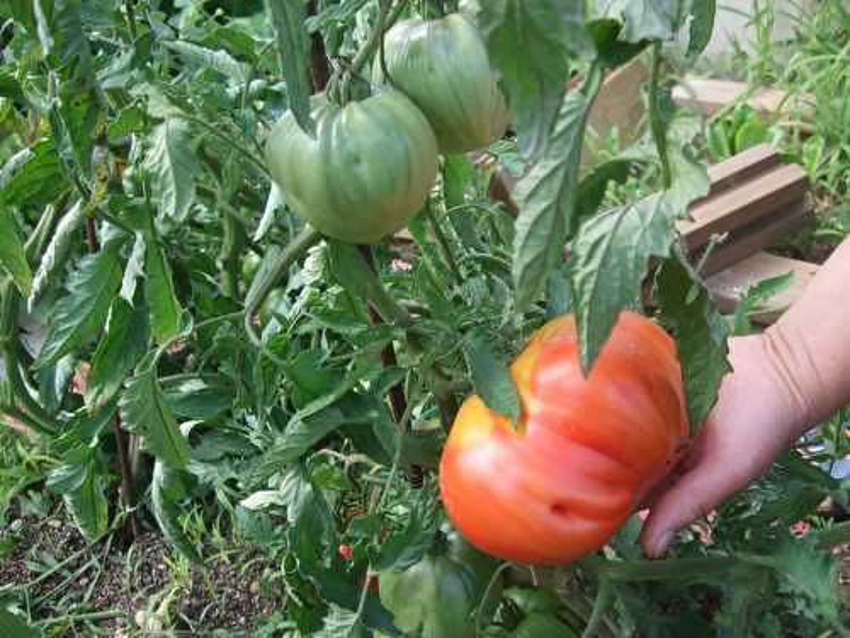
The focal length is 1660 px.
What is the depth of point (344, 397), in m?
0.977
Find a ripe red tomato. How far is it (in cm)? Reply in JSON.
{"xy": [566, 444], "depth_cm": 87.0}
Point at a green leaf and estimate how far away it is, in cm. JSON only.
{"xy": [549, 198], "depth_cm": 70.3}
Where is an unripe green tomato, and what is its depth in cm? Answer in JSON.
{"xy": [356, 165], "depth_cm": 78.9}
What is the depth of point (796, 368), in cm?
105.1
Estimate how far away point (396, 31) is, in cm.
84.2
